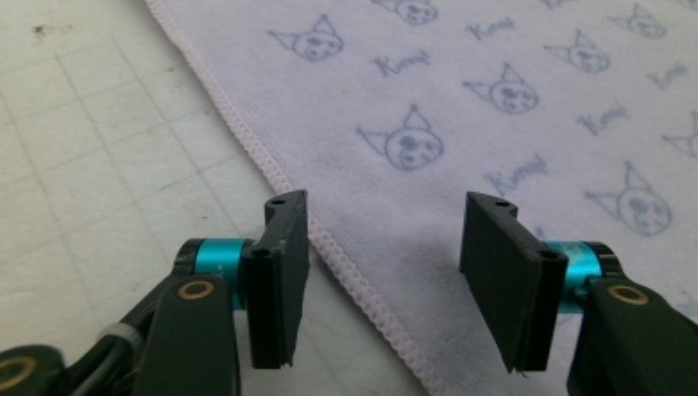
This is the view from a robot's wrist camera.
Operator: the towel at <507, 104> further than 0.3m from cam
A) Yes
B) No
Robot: B
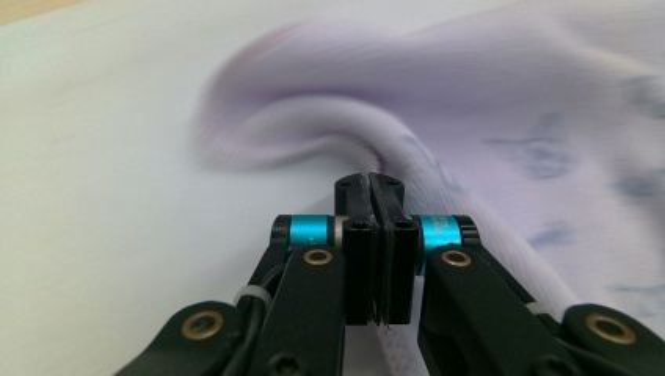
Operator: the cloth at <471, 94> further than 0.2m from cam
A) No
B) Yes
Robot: A
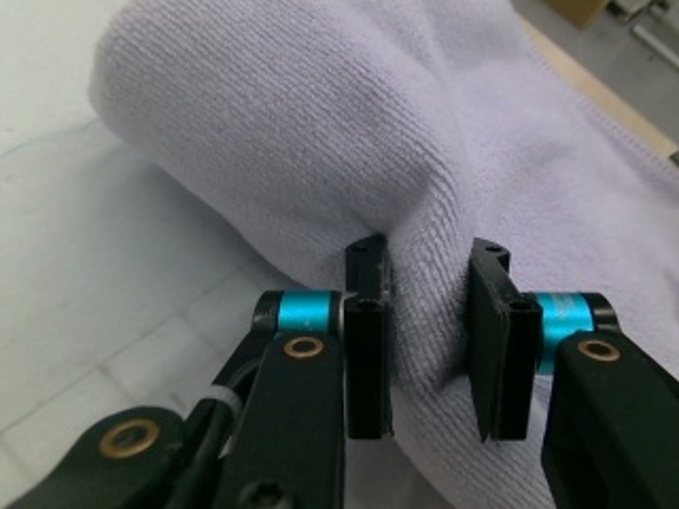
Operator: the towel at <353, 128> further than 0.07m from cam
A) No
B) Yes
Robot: B
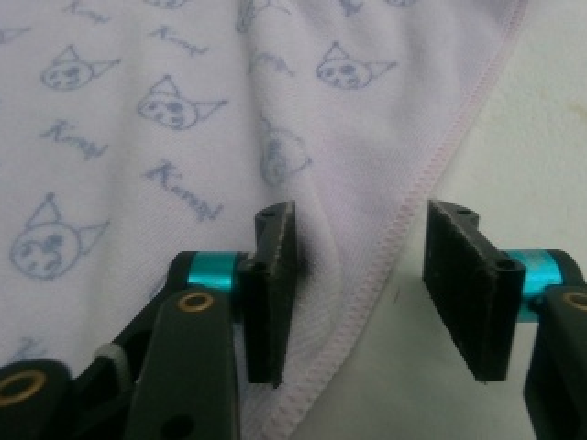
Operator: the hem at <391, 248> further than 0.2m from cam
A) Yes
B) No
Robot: B
